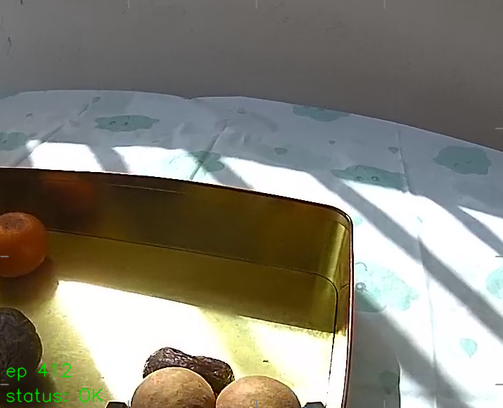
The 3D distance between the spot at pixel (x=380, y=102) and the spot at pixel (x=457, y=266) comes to 35.0 cm.
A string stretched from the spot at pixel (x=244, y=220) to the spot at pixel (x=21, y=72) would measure 62.4 cm.
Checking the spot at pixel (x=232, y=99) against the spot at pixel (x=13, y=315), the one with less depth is the spot at pixel (x=13, y=315).
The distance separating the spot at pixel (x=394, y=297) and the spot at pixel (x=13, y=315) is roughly 20.3 cm.
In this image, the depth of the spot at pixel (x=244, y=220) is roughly 23.5 cm.
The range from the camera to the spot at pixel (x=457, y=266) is 26.6 cm.
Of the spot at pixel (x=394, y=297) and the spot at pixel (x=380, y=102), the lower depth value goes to the spot at pixel (x=394, y=297).
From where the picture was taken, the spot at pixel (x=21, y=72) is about 65.6 cm away.
